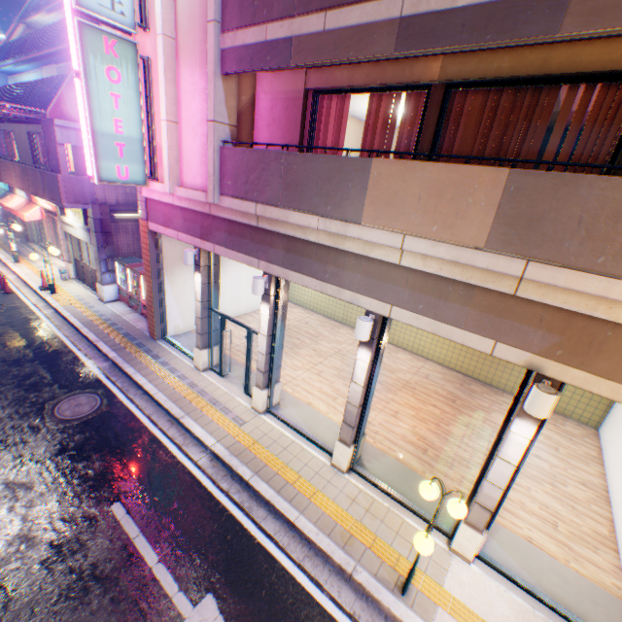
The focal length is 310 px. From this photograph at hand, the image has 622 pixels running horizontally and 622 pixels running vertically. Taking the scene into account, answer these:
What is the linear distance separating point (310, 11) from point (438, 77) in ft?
7.97

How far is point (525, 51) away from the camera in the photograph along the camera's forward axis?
4695mm

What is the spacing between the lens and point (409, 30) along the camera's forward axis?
437 centimetres

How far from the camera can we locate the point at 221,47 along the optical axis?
6492 mm

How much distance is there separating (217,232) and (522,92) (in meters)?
6.95

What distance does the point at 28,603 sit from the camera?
4891mm

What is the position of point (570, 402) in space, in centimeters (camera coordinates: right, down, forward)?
(891, 315, 1066)

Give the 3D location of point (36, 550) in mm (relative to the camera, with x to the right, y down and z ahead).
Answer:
(-4883, 4261, 5531)

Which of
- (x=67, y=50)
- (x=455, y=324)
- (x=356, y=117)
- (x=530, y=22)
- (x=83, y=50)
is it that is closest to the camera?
(x=530, y=22)

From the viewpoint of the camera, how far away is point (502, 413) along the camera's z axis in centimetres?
1057

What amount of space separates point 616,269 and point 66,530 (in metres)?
9.71

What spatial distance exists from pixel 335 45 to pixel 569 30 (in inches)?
125

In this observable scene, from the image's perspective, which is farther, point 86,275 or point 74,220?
point 86,275

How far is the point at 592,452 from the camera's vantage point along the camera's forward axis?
30.7 ft

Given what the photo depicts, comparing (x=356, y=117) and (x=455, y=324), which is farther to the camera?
(x=356, y=117)

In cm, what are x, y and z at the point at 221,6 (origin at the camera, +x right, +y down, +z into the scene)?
(-180, -611, 623)

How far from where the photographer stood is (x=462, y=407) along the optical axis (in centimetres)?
1059

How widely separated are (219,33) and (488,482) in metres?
10.1

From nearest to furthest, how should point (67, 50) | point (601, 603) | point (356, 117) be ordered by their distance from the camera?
point (601, 603) → point (356, 117) → point (67, 50)

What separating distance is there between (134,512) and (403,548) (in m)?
5.46

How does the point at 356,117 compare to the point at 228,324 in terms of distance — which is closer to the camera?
the point at 356,117

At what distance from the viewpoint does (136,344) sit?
1162 centimetres

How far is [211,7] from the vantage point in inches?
245
